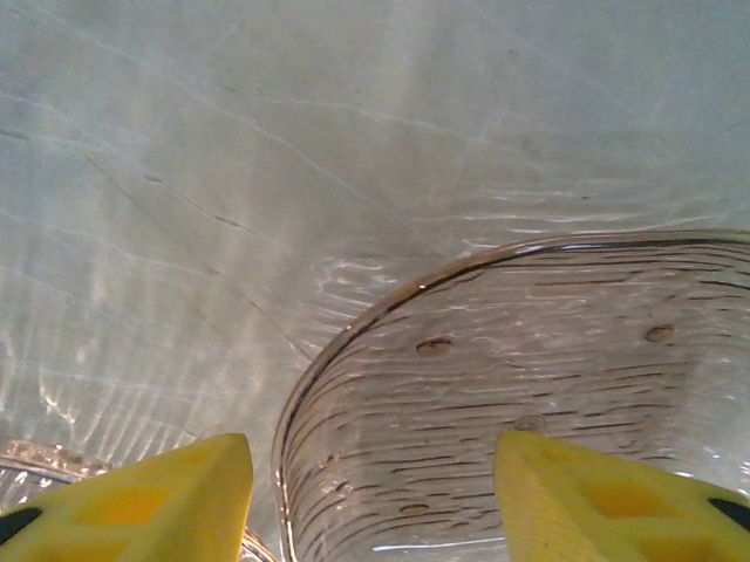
### Along the approach direction, how far must the gripper still advance to reach the plate at pixel column 527, row 375? Say it as you would aloud.
Three centimetres

### Please report the left/right offset of the plate at pixel column 527, row 375 from the gripper. Say it as you would aloud.
Right four centimetres

